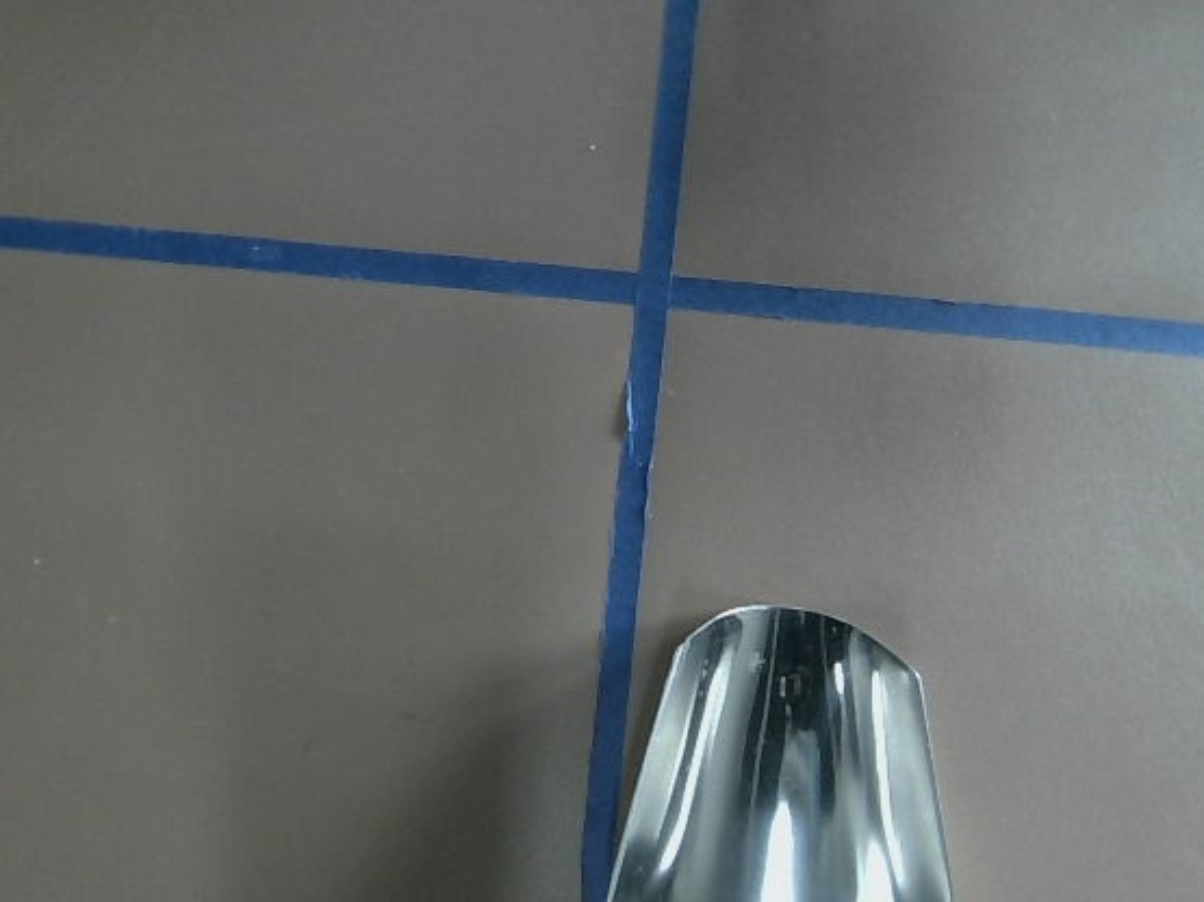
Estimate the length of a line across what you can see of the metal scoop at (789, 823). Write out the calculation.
Real size ≈ 9.3 cm
Opposite edges: (625, 823), (940, 823)
Size in the image = 940 - 625 = 315 px
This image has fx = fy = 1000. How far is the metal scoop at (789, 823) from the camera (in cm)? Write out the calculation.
Depth = focal length · real size / size in the image = 1000 · 9.3 / 315 = 29.5 cm
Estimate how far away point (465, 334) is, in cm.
30.8
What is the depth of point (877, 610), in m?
0.306
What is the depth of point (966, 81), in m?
0.303
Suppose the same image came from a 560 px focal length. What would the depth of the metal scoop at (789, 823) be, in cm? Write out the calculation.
Depth = focal length · real size / size in the image = 560 · 9.3 / 315 = 16.5 cm
